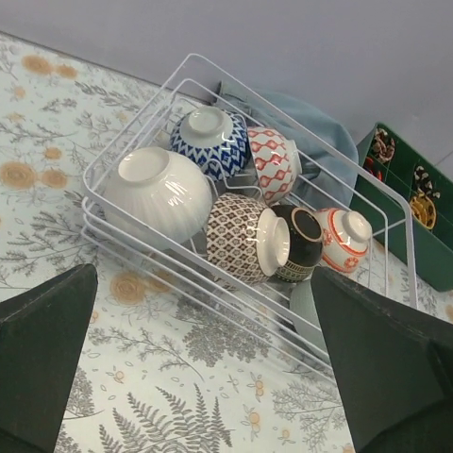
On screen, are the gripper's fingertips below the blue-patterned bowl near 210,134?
yes
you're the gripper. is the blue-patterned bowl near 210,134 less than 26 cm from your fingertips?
no
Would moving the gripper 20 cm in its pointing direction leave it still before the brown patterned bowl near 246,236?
no
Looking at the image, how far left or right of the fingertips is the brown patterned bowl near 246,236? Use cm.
right 4.1 cm
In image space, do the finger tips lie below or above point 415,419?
above
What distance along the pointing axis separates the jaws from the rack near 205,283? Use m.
approximately 0.163 m
